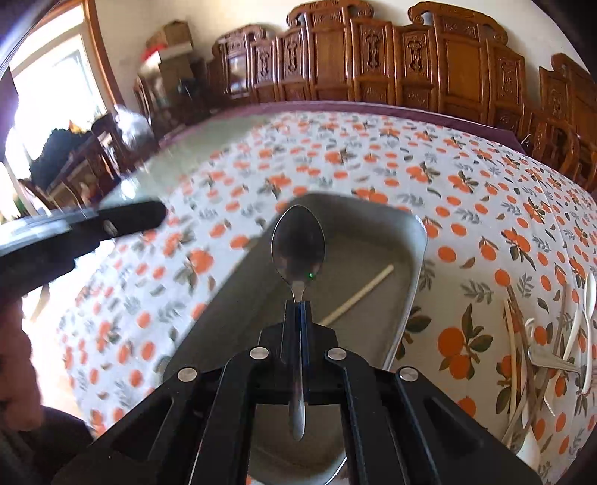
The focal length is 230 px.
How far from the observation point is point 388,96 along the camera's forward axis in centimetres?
89.7

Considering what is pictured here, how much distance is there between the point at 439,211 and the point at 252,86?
5.096 ft

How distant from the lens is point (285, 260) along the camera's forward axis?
130mm

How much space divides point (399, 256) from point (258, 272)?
0.416 ft

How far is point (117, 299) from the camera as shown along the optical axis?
0.238 m

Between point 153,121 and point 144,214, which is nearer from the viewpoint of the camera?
point 144,214

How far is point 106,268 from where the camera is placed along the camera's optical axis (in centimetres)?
28.7

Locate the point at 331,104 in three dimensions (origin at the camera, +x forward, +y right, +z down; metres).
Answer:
(0.983, 0.171, -0.744)

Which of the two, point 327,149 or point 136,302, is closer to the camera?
point 136,302

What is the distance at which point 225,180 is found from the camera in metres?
0.371

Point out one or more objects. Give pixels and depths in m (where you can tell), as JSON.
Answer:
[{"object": "metal spoon", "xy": [297, 246], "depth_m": 0.130}, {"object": "metal fork", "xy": [552, 362]}, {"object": "grey metal tray", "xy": [416, 269]}, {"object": "pale chopstick", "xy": [358, 295], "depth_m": 0.187}]

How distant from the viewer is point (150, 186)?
0.455m

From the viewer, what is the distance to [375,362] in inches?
5.85

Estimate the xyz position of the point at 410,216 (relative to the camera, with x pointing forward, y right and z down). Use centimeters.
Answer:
(16.6, 9.0, -2.8)

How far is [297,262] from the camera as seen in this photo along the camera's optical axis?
0.130 m

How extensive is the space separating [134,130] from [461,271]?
1.978 meters

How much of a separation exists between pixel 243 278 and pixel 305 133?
401 mm

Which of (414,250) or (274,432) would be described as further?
(414,250)
